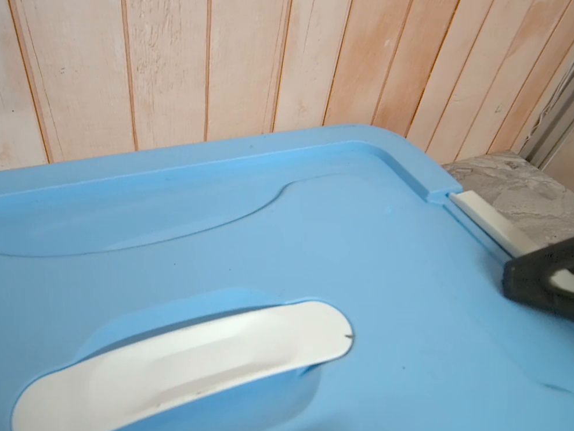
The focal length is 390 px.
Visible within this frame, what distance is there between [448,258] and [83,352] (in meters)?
0.156

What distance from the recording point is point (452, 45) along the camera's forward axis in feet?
1.669

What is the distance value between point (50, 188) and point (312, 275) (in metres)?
0.120

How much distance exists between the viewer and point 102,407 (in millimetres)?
101

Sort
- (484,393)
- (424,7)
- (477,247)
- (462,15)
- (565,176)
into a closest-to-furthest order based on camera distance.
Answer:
(484,393) → (477,247) → (424,7) → (462,15) → (565,176)

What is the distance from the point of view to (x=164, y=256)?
153 mm

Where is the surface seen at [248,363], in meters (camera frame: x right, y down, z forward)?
(-0.013, 0.044, 0.119)

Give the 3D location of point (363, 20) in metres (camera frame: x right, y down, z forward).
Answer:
(0.066, -0.170, 0.422)

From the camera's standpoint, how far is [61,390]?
10.2 cm

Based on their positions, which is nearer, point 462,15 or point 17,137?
point 17,137

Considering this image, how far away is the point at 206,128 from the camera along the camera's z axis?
15.24 inches

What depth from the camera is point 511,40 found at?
55.9cm

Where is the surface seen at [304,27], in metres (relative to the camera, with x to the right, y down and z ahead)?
(0.011, -0.156, 0.389)

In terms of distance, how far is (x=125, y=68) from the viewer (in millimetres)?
316

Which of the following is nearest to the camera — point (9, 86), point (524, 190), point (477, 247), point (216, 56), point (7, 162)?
point (477, 247)

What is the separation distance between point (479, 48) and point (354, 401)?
0.509 metres

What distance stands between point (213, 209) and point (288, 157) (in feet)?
0.193

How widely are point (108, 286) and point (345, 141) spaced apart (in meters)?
0.153

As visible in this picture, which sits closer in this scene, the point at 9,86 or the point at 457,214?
the point at 457,214

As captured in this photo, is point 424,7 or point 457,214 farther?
point 424,7

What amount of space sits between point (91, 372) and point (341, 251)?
111mm

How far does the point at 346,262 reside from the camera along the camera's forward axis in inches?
6.75

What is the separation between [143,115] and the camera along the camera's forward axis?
0.344 m
